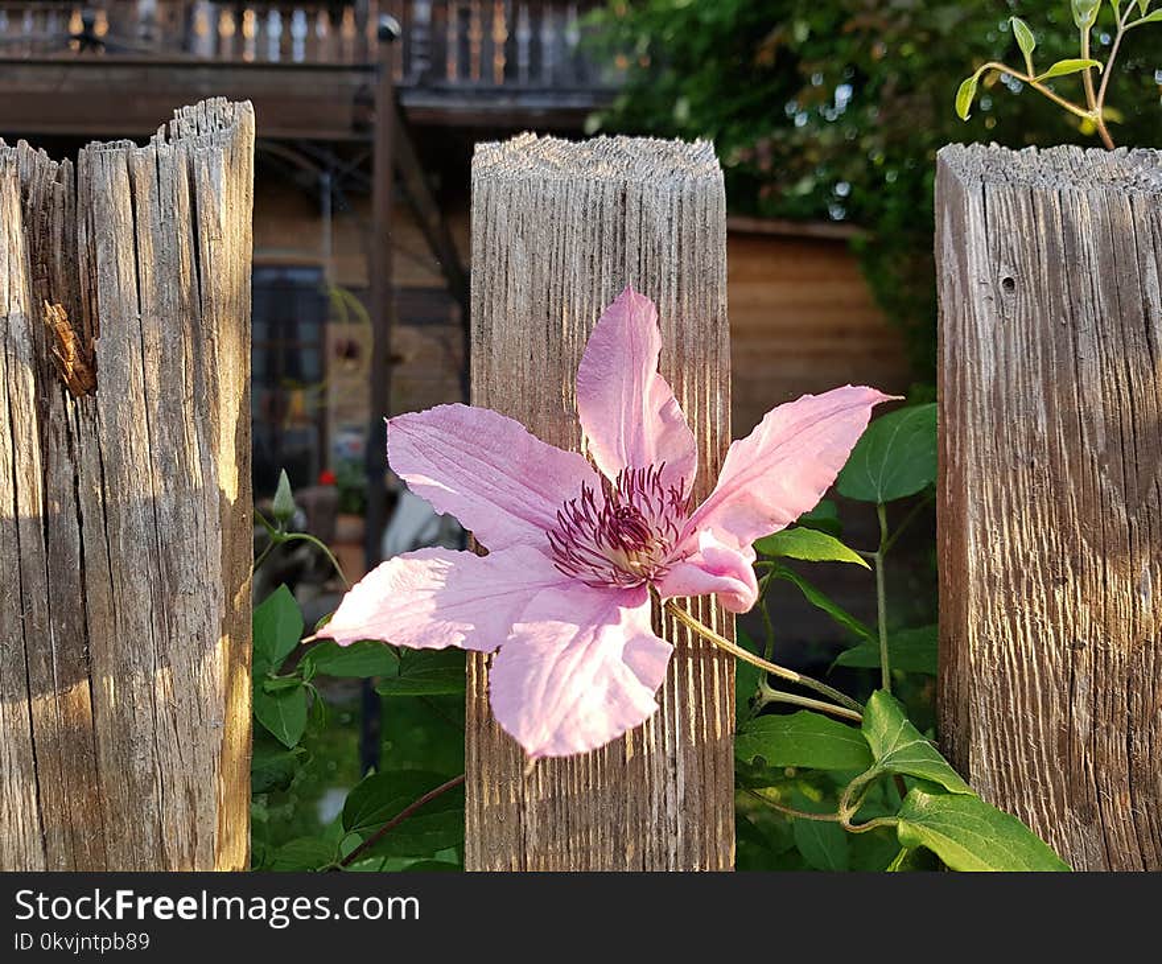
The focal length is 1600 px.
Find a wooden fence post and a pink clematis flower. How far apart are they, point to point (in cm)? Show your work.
Wooden fence post: pixel (528, 378), depth ≈ 41.0 cm
Pink clematis flower: pixel (589, 534), depth ≈ 38.5 cm
Gap in the image plane ≈ 4.2 cm
Depth gap = 41.0 - 38.5 = 2.5 cm
Total distance = sqrt(gap in the image plane^2 + depth gap^2) = sqrt(4.2^2 + 2.5^2) = 4.9 cm
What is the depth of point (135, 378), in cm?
40.4
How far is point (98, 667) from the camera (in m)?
0.405
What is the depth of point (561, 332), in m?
0.411
